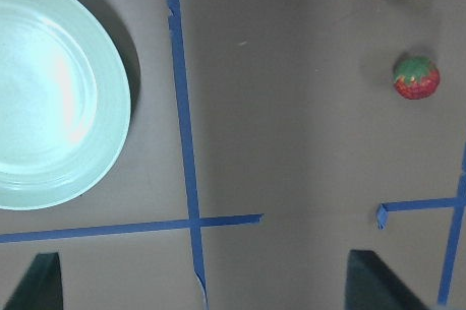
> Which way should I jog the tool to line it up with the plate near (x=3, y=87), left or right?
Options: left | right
left
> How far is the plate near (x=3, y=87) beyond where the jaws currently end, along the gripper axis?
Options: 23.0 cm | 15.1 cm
23.0 cm
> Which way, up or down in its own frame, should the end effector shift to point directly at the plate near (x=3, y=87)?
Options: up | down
up
